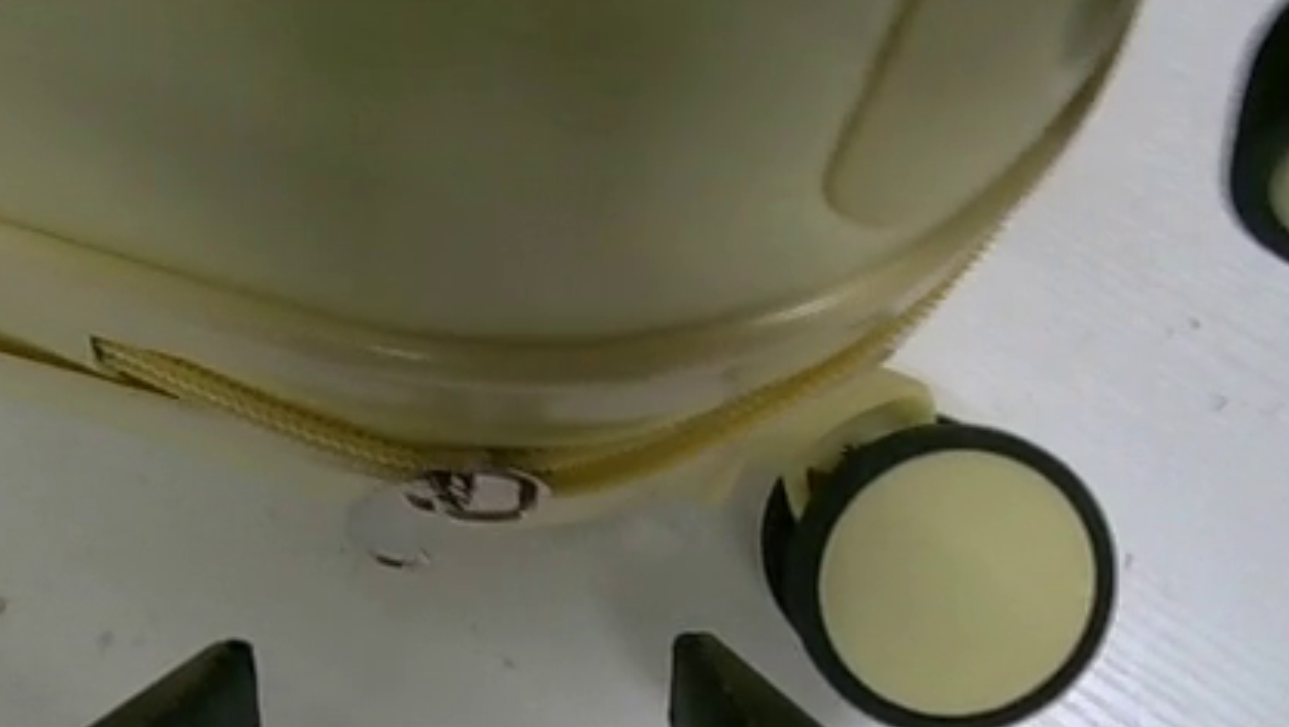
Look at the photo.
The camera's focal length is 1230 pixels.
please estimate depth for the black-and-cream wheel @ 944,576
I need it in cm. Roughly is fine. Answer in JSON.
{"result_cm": 21}

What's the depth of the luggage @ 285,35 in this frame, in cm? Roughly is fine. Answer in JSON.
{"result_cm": 9}

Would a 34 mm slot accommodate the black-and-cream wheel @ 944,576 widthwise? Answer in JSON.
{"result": false}

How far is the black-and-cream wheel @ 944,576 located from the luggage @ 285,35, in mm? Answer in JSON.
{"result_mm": 161}

